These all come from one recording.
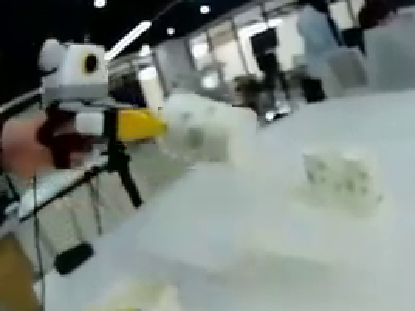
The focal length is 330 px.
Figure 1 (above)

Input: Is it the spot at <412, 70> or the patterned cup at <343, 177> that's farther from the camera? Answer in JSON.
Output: {"estimate": "spot at <412, 70>"}
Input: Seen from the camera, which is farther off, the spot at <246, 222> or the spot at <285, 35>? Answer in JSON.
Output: {"estimate": "spot at <285, 35>"}
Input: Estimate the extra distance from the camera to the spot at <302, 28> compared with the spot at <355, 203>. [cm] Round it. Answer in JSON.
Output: {"estimate_cm": 232}
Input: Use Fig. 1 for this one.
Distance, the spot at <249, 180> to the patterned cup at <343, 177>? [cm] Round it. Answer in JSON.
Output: {"estimate_cm": 32}
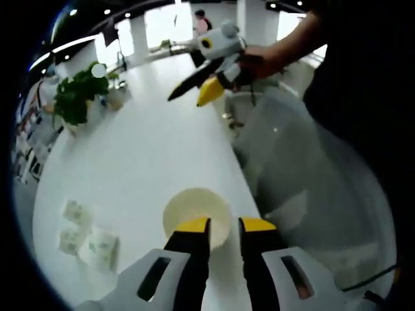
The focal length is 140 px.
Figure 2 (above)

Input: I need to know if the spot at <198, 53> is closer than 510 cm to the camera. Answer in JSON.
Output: {"estimate": true}
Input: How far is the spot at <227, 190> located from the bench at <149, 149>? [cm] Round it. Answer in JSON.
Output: {"estimate_cm": 22}
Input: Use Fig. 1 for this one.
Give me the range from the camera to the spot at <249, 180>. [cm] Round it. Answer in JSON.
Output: {"estimate_cm": 70}
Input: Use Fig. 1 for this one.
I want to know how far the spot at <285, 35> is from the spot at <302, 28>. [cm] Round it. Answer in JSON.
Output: {"estimate_cm": 256}
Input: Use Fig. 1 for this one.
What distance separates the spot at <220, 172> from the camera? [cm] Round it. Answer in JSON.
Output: {"estimate_cm": 84}
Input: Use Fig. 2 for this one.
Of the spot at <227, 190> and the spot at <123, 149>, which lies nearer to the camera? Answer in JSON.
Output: {"estimate": "spot at <227, 190>"}
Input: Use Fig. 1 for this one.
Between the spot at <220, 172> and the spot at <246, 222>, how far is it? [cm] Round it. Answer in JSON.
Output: {"estimate_cm": 33}
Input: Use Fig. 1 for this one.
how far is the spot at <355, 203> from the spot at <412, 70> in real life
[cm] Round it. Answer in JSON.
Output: {"estimate_cm": 86}
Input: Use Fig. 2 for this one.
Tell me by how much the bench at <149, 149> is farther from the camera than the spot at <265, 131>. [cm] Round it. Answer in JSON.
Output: {"estimate_cm": 7}
